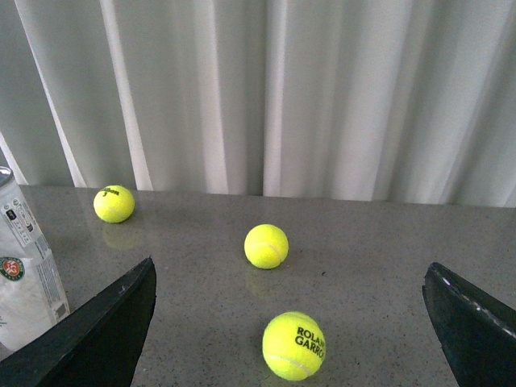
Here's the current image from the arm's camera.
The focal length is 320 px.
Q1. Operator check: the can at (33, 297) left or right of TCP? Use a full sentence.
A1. Aligning the TCP with the can at (33, 297) requires a shift to the left.

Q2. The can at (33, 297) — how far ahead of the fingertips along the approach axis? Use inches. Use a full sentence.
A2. Projected onto the approach axis, the distance from the fingertips to the can at (33, 297) comes to 6.2 inches.

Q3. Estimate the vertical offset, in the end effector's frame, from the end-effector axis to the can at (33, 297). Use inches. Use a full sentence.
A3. The TCP, moving up or down in the gripper frame to center on the can at (33, 297), needs to go 7.3 inches down.

